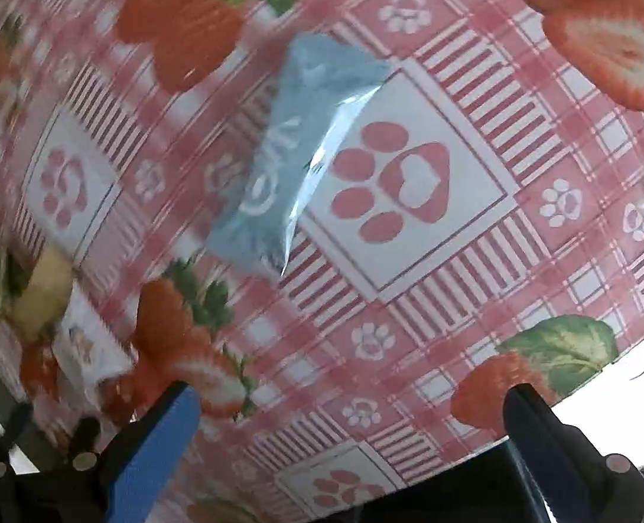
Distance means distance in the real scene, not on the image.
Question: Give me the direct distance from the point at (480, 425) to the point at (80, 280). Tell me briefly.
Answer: approx 465 mm

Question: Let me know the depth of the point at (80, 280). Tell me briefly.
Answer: That's 366 mm.

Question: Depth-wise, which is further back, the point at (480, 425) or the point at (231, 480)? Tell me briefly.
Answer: The point at (231, 480), it's more distant.

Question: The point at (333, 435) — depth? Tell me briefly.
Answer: That's 343 mm.

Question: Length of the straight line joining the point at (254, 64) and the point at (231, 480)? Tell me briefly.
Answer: It's about 466 mm.

